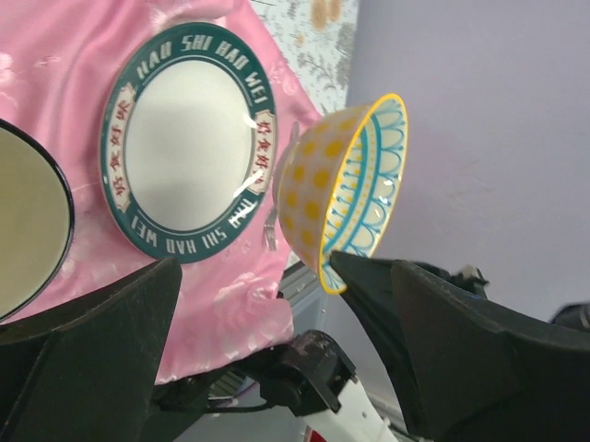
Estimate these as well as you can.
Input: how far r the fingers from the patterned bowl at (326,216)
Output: 3.6 cm
